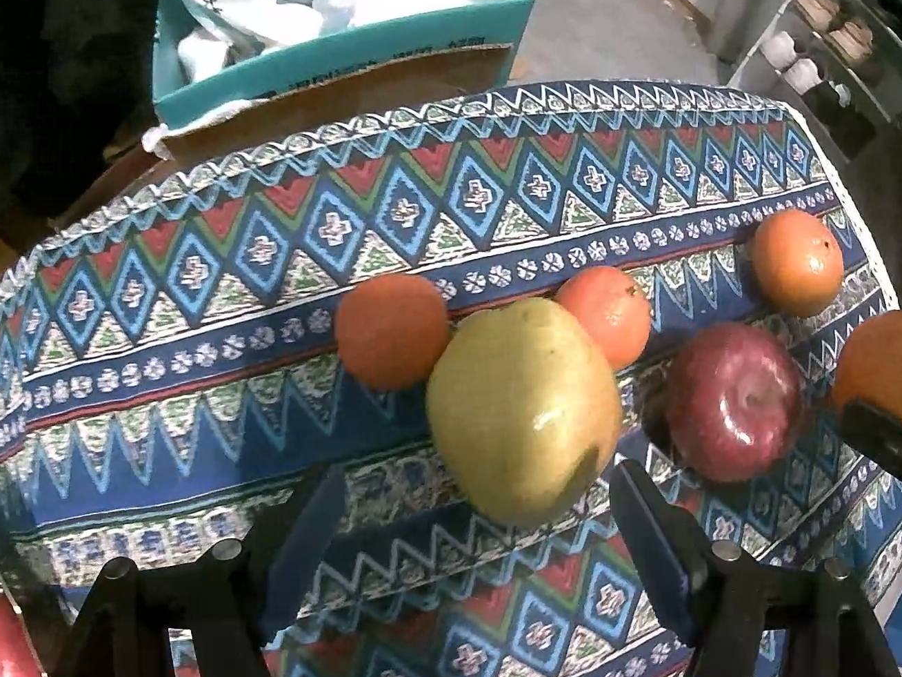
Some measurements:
**Which direction, right or left as seen by the camera, moves the yellow-green fruit located at x=525, y=413 horizontally farther from the dark red apple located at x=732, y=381?
Options: right | left**
left

**To pass between the dark red apple and the yellow-green fruit located at x=525, y=413 without going around either, which side of the dark red apple should the fingers skim past, right or left?
Options: left | right**
left

